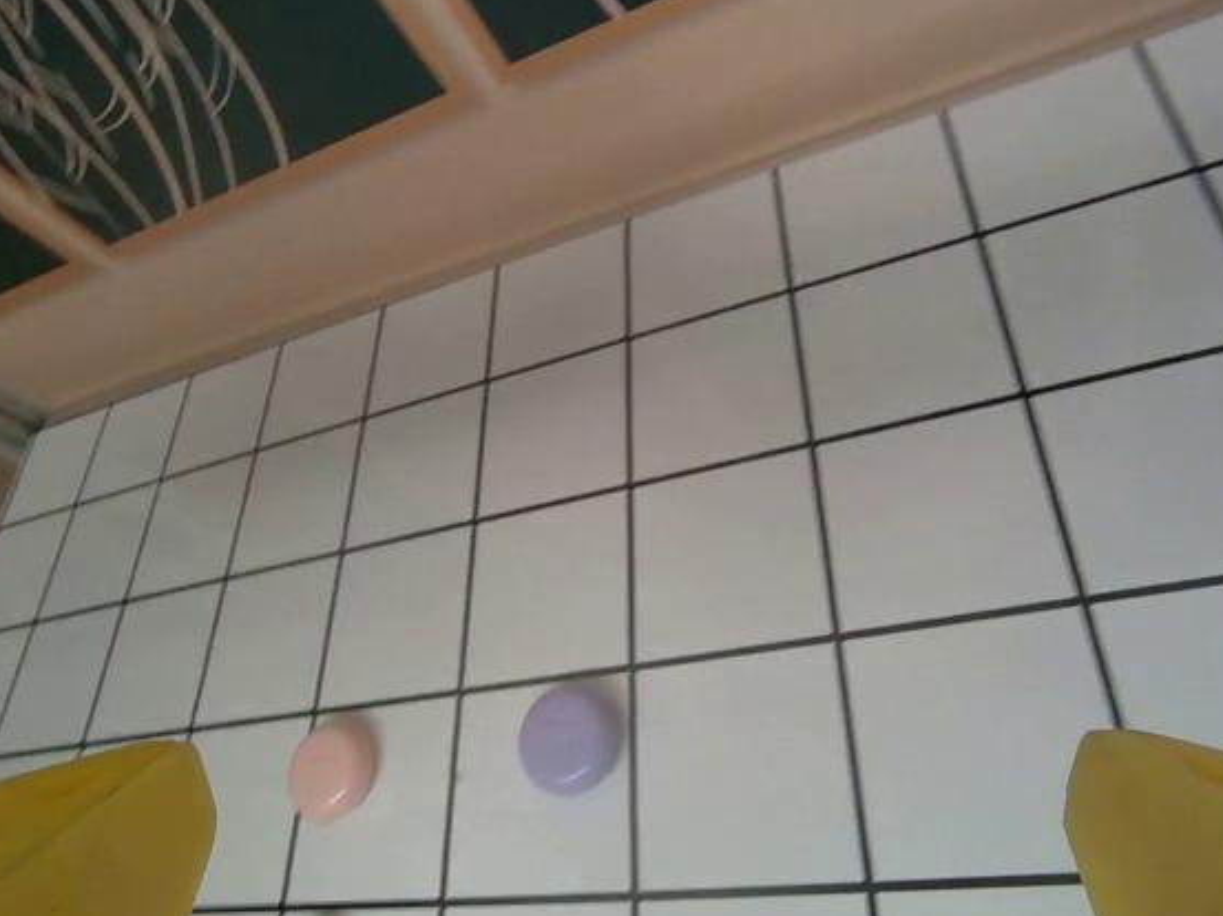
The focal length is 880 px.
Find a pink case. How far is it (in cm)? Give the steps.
Pixel: (332, 766)
Edges: (333, 717), (333, 819)
Size in the image = 819 - 717 = 102 px
Physical size ~ 5.3 cm
Depth = focal length * physical size / size in the image = 880 * 5.3 / 102 = 45.7 cm
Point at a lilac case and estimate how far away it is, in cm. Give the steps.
Pixel: (569, 737)
Edges: (571, 682), (571, 795)
Size in the image = 795 - 682 = 113 px
Physical size ~ 5.2 cm
Depth = focal length * physical size / size in the image = 880 * 5.2 / 113 = 40.5 cm
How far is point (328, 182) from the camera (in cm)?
59.2
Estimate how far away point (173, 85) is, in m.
0.53
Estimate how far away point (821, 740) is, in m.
0.37
